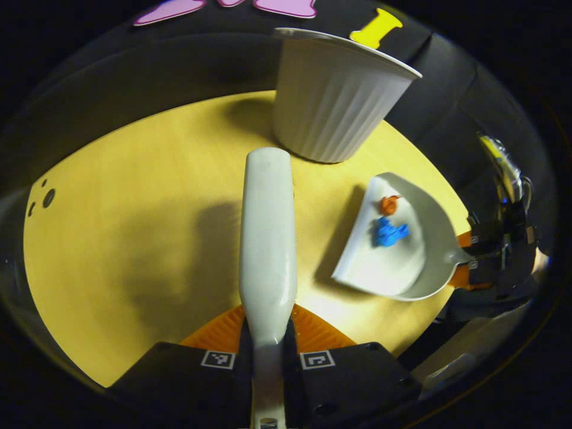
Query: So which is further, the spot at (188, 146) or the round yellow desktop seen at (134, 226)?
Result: spot at (188, 146)
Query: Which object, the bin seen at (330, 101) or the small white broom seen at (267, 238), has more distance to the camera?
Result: bin
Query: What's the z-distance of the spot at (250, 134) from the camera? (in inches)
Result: 12.4
